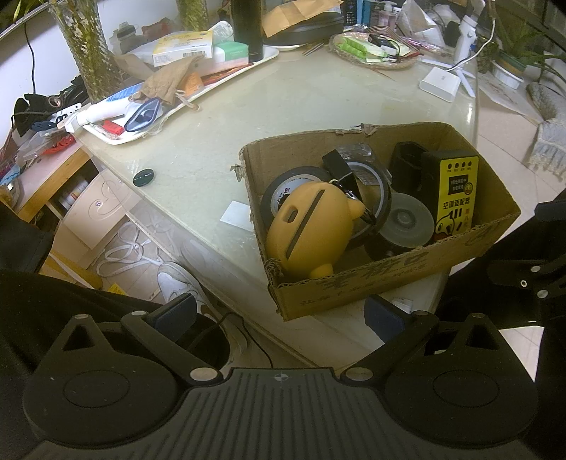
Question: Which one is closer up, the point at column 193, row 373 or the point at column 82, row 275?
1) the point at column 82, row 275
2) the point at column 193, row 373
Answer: 2

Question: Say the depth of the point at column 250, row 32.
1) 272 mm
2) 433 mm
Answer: 2

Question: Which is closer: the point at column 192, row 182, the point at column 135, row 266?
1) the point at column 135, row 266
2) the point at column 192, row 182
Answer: 2

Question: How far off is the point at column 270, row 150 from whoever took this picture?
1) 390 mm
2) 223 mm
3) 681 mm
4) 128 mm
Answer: 2

